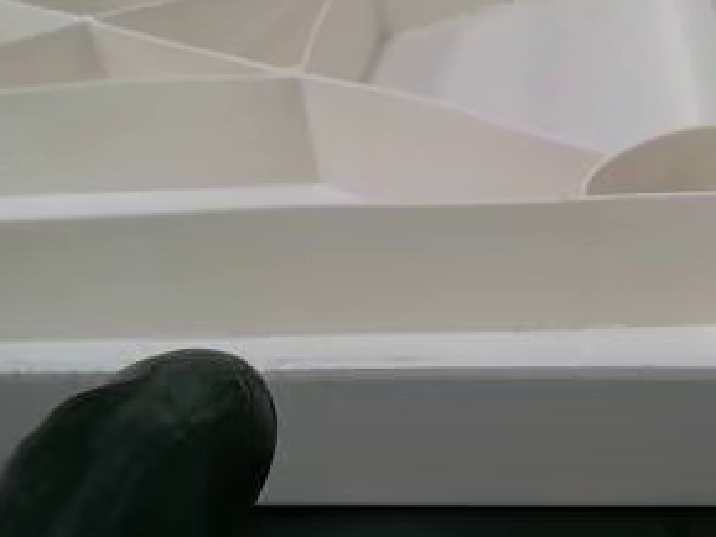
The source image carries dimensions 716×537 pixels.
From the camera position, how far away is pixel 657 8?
316 mm

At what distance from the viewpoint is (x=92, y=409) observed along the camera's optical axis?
7.6 cm

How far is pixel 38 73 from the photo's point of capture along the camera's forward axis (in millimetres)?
279

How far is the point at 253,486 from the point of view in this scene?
9.5 cm

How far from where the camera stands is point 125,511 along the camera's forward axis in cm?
6.9

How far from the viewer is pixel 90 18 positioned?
27.8cm

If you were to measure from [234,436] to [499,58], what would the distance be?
24.1cm

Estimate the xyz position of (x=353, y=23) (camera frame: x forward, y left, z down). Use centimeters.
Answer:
(30.9, 0.1, -7.5)

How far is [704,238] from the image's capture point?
16.7 cm

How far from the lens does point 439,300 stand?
0.605ft

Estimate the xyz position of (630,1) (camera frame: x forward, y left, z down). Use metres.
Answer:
(0.324, -0.090, -0.088)

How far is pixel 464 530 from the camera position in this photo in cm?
16.4

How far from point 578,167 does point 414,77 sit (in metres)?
0.119

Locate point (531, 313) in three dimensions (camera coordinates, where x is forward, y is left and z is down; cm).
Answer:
(18.2, -3.2, 0.8)

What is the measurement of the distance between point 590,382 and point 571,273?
1.35 inches

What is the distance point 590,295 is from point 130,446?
12.0cm
